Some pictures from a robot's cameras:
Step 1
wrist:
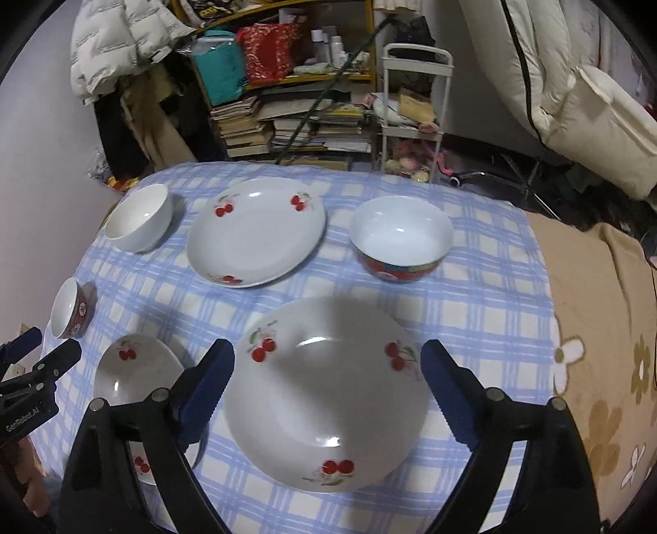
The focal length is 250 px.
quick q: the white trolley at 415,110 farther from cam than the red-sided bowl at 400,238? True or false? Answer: true
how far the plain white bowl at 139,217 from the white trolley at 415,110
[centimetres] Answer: 75.8 cm
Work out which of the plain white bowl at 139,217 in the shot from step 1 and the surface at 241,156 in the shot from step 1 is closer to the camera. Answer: the plain white bowl at 139,217 in the shot from step 1
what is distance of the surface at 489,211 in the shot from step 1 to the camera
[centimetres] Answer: 32.0 cm
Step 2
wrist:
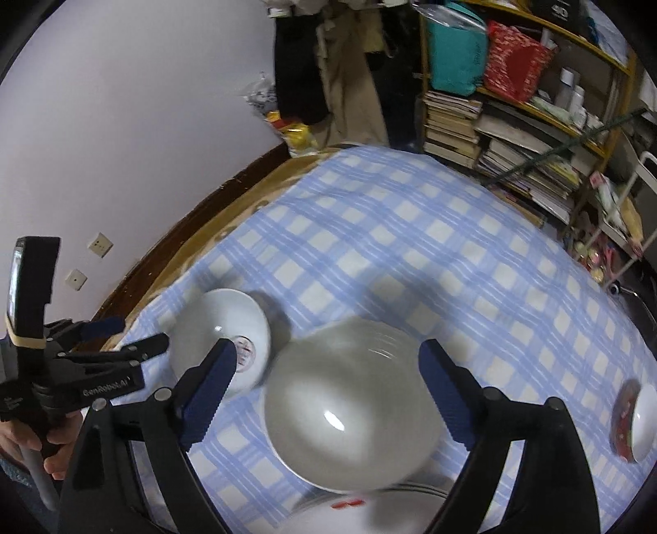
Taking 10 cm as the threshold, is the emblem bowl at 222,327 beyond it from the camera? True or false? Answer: true
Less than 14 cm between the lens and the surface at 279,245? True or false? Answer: false
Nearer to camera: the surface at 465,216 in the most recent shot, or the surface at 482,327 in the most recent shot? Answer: the surface at 482,327 in the most recent shot
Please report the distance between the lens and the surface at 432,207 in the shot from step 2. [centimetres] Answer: 31.0 cm
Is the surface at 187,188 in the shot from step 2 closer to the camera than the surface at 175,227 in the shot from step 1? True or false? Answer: false
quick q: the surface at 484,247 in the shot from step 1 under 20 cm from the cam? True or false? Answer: false
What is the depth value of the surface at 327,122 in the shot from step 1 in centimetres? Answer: 86.7 cm
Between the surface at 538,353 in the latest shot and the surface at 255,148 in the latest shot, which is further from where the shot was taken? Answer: the surface at 255,148 in the latest shot
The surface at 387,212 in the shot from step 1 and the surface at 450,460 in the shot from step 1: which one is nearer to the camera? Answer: the surface at 450,460 in the shot from step 1
